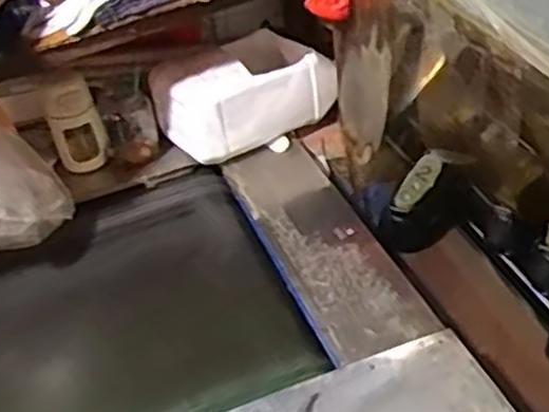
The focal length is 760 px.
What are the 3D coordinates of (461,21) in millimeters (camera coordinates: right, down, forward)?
(207, -204, 831)

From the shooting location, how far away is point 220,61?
1.16 meters

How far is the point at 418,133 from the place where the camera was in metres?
1.08

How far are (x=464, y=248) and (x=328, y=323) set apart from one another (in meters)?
0.30

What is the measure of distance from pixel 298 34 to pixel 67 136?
0.43 metres

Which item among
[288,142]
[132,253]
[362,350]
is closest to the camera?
[362,350]

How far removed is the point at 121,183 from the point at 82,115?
11.5 cm

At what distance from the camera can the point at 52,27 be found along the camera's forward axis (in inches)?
38.77

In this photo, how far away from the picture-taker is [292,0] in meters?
1.27

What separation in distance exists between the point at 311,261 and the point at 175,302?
0.18 m

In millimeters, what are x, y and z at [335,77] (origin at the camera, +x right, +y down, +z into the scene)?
(95, -201, 1185)

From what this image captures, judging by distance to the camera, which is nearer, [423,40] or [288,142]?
[423,40]

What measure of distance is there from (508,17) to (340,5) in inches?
13.48

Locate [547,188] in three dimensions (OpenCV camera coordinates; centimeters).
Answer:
(36.9, -2.4, 101.4)

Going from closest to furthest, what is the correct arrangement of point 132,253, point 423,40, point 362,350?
point 362,350, point 423,40, point 132,253

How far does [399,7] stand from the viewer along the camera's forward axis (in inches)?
37.15

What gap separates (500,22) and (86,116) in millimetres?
644

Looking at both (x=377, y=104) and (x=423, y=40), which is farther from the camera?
(x=377, y=104)

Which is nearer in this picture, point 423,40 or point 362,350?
point 362,350

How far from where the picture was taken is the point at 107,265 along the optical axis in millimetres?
1043

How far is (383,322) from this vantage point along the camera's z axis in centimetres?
87.1

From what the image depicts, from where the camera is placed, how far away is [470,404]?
762mm

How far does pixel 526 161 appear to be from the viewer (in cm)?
102.1
